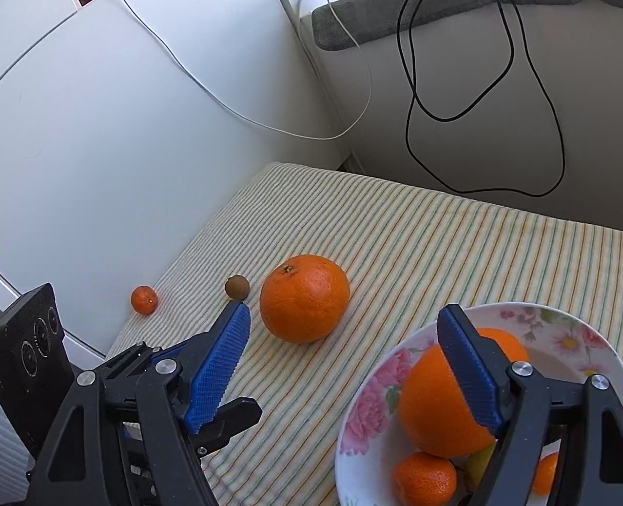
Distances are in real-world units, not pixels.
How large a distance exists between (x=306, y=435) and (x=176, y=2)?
53.0 centimetres

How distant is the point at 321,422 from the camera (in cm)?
19.3

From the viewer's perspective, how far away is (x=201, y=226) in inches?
17.59

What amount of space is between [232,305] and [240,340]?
0.52 inches

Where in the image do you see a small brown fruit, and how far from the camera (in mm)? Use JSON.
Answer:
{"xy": [237, 287], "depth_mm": 296}

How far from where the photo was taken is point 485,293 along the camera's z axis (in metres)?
0.195

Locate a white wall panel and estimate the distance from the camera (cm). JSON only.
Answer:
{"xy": [96, 140], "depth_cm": 29.6}

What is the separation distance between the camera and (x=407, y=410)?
13.1 cm

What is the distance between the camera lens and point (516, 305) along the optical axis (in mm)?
149

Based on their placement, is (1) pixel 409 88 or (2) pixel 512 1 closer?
(2) pixel 512 1

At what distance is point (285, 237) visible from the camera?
0.337m

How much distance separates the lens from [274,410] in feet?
0.693

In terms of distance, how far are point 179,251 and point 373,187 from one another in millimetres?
305

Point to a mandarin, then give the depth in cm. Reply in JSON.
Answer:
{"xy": [145, 299], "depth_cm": 35.5}

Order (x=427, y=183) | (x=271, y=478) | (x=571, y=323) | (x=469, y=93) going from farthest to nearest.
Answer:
(x=427, y=183)
(x=469, y=93)
(x=271, y=478)
(x=571, y=323)

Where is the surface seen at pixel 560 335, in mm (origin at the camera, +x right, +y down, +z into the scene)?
(145, 54, 127)

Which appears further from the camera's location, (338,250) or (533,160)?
(533,160)

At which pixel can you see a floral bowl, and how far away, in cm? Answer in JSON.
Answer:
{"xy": [583, 335], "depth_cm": 11.5}

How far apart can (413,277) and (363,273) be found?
0.045 m

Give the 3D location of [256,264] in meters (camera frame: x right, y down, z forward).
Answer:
(-0.062, 0.014, 0.331)

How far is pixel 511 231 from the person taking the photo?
21.1cm

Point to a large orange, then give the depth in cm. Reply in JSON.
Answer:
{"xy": [304, 298], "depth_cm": 20.8}
